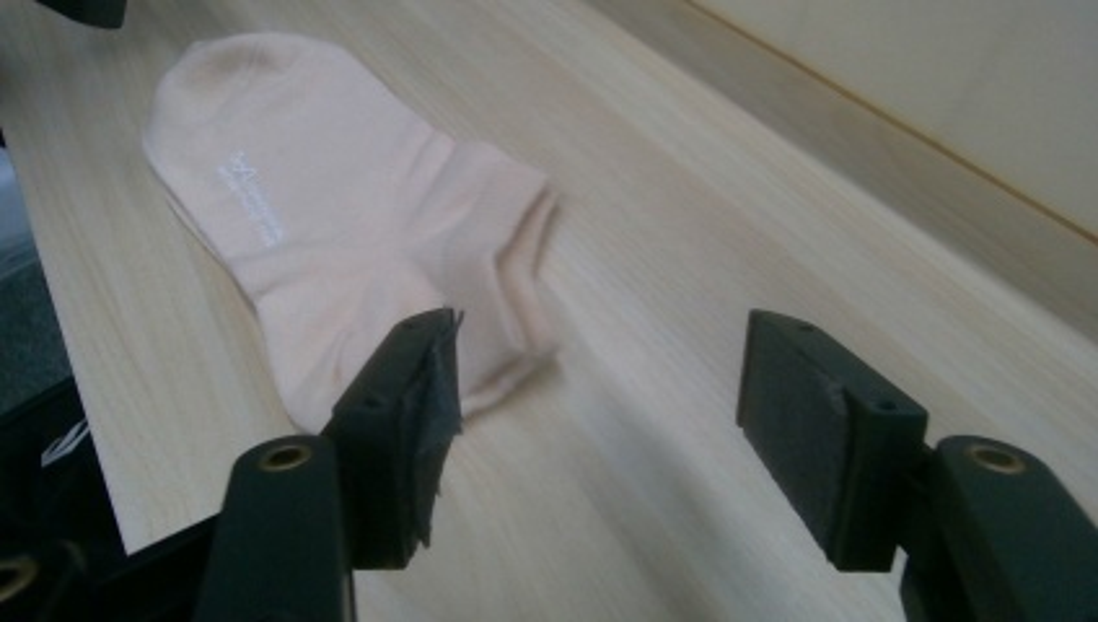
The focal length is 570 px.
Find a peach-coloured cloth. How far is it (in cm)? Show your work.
Pixel: (369, 221)
Edge pixels: (240, 282), (483, 145)
Size in pixels = √((483 - 240)² + (282 - 145)²) = 279 px
Physical size ≈ 9.1 cm
Distance = focal length · physical size / size in pixels = 570 · 9.1 / 279 = 18.6 cm
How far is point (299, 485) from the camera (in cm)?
6.0
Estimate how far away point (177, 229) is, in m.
0.189
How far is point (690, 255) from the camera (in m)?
0.167
